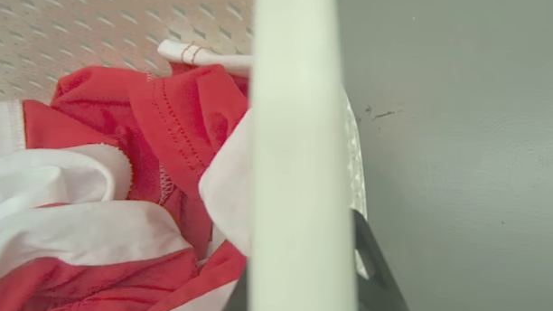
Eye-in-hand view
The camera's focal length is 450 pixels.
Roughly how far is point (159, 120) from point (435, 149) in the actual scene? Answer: 23.8 cm
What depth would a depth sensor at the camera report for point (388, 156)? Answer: Maybe 36.3 cm.
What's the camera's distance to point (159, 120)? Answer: It's roughly 18.4 cm from the lens.
